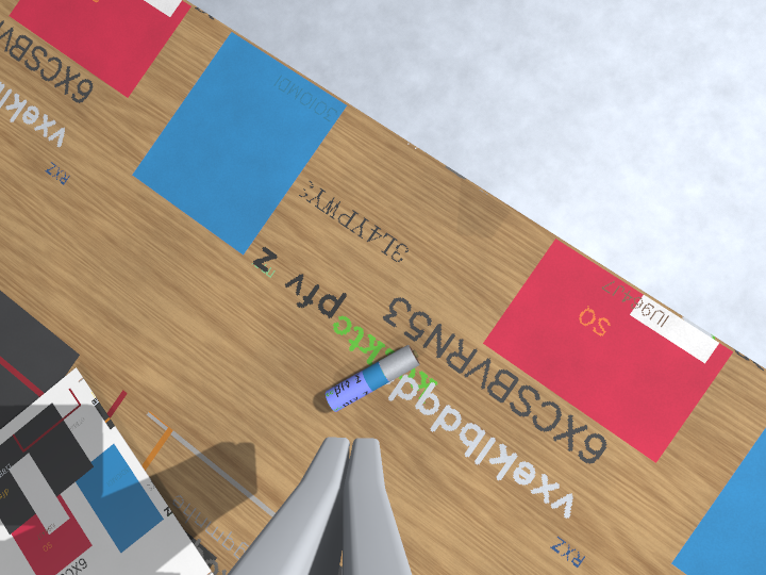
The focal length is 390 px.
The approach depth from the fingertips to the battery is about 2.5 inches.
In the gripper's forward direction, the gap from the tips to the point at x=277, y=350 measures 3.1 inches.
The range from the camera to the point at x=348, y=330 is 7.3 inches.
